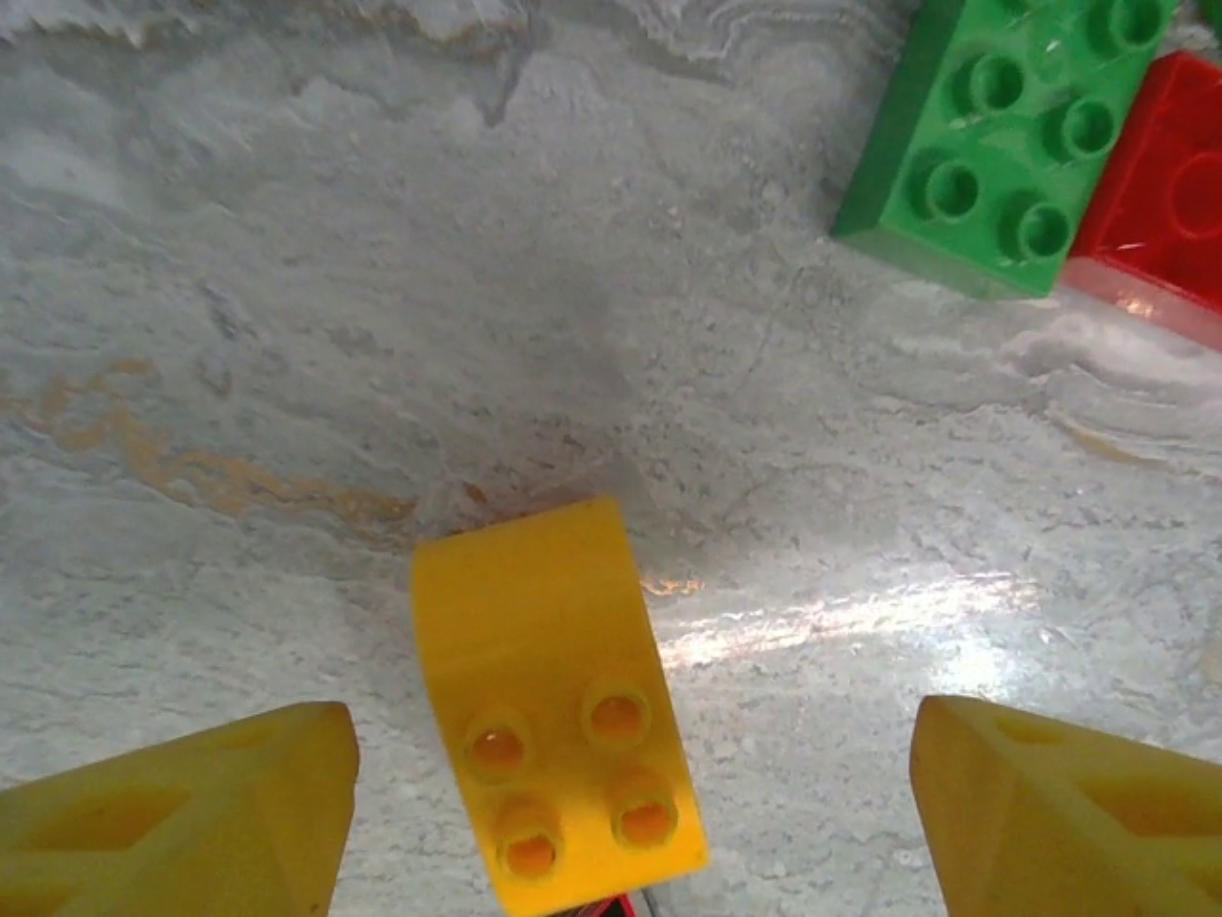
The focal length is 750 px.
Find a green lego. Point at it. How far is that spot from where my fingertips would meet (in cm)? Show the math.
Where the fingertips would meet: at (630, 741), depth ≈ 9.3 cm
Green lego: at (1012, 94), depth ≈ 11.0 cm
Ahead = object depth - fingertip depth = 11.0 - 9.3 = 1.7 cm
Right of the fingertips ≈ 5.7 cm
Down from the fingertips ≈ -8.9 cm
Straight-line distance = √(ahead² + right² + down²) = √(1.7² + 5.7² + (-8.9)²) = 10.7 cm
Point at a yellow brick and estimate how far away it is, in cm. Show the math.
Position in the image: (541, 663)
Edge pixels: (443, 740), (663, 681)
Size in the image = √((663 - 443)² + (740 - 681)²) = 228 px
Physical size ≈ 3.0 cm
Distance from the camera = focal length × physical size / size in the image = 750 × 3.0 / 228 = 9.9 cm
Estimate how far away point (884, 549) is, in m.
0.144
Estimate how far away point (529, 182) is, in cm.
12.5
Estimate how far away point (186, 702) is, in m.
0.135
